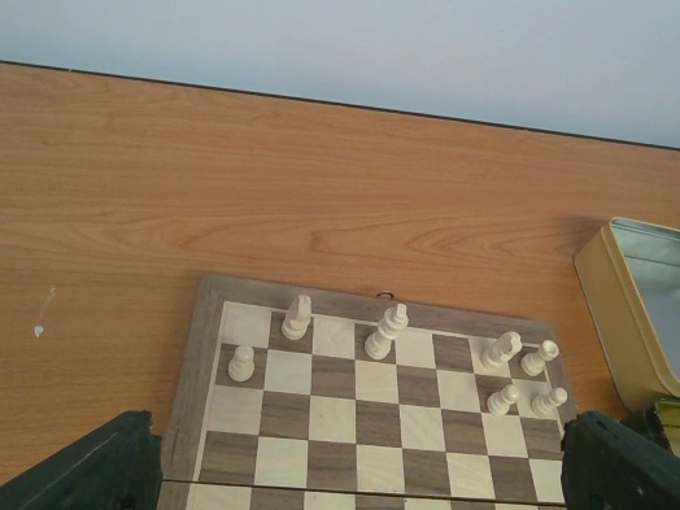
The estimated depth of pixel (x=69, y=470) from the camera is 6.9 cm.
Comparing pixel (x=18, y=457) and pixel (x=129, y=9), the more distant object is pixel (x=129, y=9).
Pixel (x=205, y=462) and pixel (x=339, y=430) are 8.3 cm apart.
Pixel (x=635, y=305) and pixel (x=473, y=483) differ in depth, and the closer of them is pixel (x=473, y=483).
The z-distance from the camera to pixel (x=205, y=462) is 29.1 cm.
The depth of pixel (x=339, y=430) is 32.2 cm.
